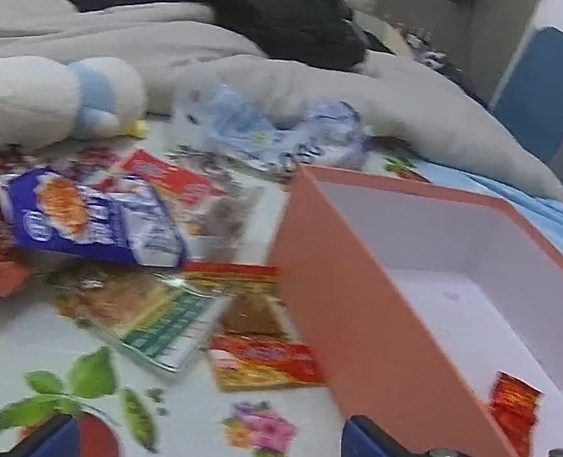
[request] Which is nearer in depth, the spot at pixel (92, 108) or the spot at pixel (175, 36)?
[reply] spot at pixel (92, 108)
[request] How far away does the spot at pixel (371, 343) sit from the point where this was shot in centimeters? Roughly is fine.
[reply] 40
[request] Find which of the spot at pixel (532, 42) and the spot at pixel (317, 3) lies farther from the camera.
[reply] spot at pixel (532, 42)
